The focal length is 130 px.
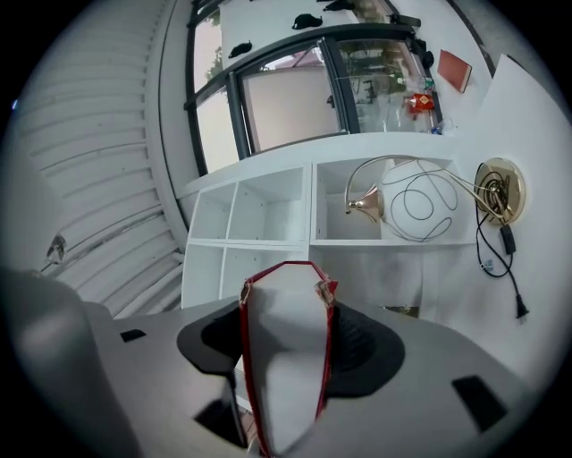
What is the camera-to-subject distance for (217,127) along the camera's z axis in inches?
47.52

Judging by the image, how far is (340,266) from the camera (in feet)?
1.880

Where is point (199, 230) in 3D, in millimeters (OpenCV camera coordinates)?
(-508, 3, 700)

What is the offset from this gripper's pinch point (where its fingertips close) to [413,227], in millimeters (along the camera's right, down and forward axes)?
(184, -56, 44)

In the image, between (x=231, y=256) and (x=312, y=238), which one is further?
(x=231, y=256)

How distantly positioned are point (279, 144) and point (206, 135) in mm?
965

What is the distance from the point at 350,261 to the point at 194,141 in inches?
79.25

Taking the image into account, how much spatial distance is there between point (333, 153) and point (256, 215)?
50.0 centimetres

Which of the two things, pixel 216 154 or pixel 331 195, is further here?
pixel 216 154

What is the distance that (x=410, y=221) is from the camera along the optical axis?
0.150 meters

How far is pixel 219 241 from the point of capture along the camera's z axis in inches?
21.40

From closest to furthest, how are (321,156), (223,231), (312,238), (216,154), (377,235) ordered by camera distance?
(312,238) < (377,235) < (321,156) < (223,231) < (216,154)

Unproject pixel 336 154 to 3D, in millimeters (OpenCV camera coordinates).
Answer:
(233, -362, 580)

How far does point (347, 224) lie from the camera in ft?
2.002

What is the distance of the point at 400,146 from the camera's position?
449 mm

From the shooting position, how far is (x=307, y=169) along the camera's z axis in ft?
1.488

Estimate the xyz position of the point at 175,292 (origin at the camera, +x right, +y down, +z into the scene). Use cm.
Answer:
(-109.8, 60.9, 103.1)

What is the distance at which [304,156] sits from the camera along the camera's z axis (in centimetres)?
64.5

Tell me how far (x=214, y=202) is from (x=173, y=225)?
3.322ft

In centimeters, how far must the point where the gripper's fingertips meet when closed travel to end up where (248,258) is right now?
56.4

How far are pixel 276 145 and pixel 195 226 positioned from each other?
0.984 metres

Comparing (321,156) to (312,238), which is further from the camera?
(321,156)

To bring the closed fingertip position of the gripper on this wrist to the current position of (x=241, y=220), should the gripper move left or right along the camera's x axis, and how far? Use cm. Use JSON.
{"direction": "left", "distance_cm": 20.5}

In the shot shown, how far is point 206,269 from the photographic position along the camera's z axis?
0.733 metres

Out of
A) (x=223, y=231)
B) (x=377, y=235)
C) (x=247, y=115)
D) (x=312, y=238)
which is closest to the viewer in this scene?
(x=312, y=238)

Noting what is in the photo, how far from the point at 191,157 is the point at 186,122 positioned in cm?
48.9

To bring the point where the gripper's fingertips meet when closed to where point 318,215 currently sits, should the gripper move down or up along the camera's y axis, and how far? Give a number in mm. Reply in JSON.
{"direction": "up", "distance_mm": 101}
